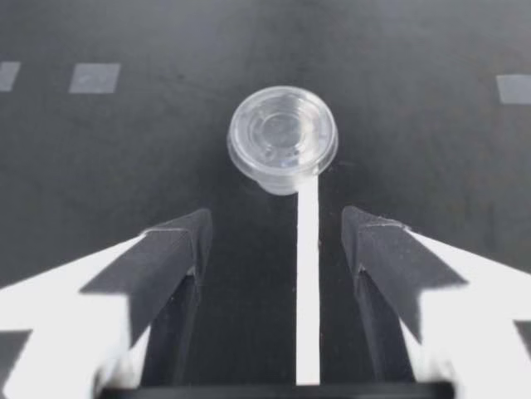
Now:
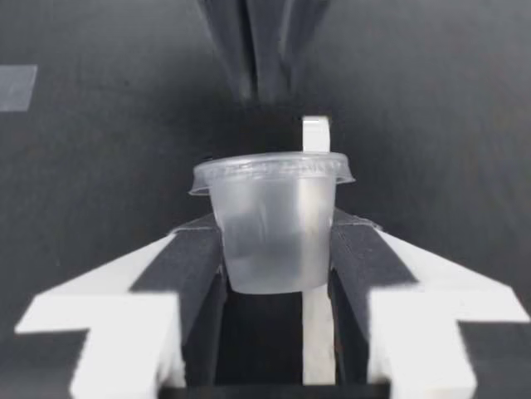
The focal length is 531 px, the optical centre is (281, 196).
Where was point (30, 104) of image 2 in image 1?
[114, 89]
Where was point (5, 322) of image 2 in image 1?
[98, 227]
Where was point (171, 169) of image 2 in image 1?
[212, 132]
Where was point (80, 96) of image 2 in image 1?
[149, 84]
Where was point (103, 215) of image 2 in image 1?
[165, 161]
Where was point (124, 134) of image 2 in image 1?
[180, 109]
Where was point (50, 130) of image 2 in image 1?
[129, 106]
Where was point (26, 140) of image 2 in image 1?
[113, 111]
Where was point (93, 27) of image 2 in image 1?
[159, 40]
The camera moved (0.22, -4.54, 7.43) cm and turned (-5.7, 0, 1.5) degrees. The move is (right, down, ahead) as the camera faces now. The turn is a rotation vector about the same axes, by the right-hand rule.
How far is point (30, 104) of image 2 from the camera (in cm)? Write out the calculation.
Match in image 1: (114, 89)
Lens distortion: small
Corrected for the turn = (114, 89) rotated by (5.7, 0, -1.5) degrees = (106, 37)
Parallax in x = 106 - 30 = 76 px
Pixels from centre = 106 - 281 = -175 px
Depth = (focal length × move right - pixels from centre × move ahead) / parallax = (531 × 0.22 - (-175) × 7.43) / 76 = (116.82 - (-1300.25)) / 76 = 1417.07 / 76 = 18.6 cm
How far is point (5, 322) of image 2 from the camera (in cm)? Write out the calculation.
Match in image 1: (98, 227)
Lens distortion: small
Corrected for the turn = (98, 227) rotated by (5.7, 0, -1.5) degrees = (98, 179)
Parallax in y = 179 - 322 = -143 px
Pixels from centre = 179 - 196 = -17 px
Depth = (focal length × move down - pixels from centre × move ahead) / parallax = (531 × (-4.54) - (-17) × 7.43) / (-143) = (-2410.74 - (-126.31)) / (-143) = -2284.43 / (-143) = 16.0 cm
